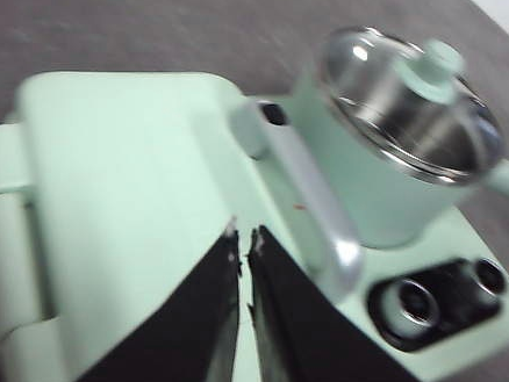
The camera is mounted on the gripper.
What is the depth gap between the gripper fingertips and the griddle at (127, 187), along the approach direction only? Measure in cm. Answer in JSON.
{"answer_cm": 17.0}
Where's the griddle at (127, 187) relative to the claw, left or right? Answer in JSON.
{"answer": "left"}
